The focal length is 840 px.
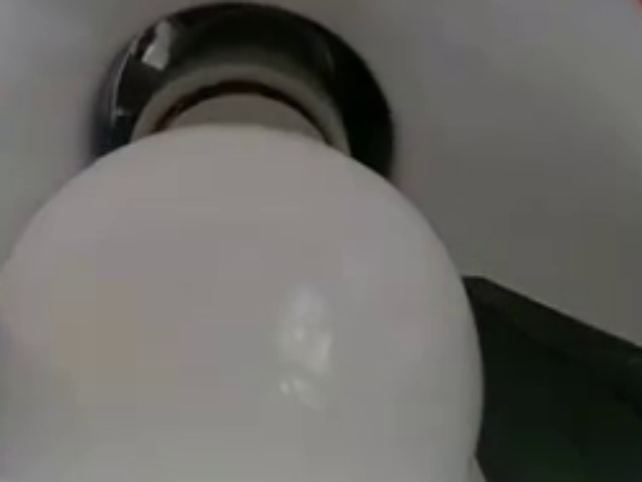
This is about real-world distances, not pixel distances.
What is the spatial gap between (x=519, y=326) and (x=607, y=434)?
0.017 meters

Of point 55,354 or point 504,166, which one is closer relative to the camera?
point 55,354

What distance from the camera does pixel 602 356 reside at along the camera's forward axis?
0.087 metres

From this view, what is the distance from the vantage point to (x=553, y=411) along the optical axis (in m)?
0.088

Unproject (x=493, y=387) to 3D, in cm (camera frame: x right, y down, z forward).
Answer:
(1.8, 1.6, 9.8)

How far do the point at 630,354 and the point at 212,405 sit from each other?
0.133 feet

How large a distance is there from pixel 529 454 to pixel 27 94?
9.7cm

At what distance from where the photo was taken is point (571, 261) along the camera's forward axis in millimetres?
146

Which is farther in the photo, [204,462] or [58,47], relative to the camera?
[58,47]

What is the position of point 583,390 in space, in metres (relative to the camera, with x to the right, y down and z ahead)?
(0.023, 0.013, 0.083)

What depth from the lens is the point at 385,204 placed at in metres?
0.095

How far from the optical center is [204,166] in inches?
3.60

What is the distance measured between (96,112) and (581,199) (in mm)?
81

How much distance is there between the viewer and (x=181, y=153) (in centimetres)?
9.2

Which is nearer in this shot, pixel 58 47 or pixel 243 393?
pixel 243 393

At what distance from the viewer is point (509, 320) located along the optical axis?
96 mm

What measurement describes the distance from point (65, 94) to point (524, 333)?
88 mm

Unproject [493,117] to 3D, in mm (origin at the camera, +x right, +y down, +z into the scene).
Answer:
(26, -20, 138)

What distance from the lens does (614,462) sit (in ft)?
0.261

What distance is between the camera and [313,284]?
0.088 m

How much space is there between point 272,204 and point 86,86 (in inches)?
2.62
